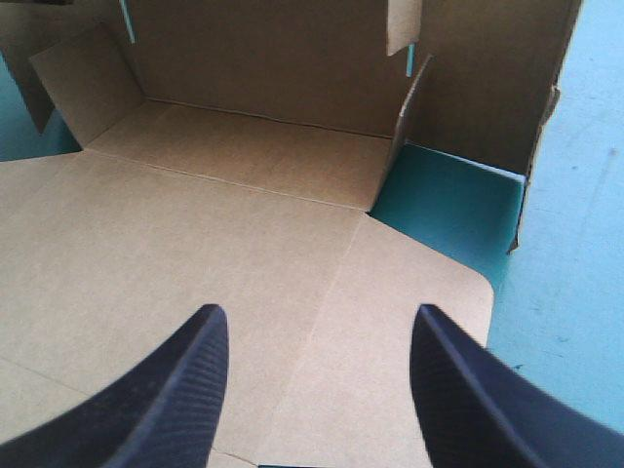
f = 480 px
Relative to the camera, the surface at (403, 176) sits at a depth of 39 cm.
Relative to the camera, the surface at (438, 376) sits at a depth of 10 cm.
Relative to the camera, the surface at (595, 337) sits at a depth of 28 cm.
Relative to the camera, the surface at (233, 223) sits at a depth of 37 cm.
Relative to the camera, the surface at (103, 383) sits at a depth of 29 cm.
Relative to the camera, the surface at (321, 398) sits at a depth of 27 cm.
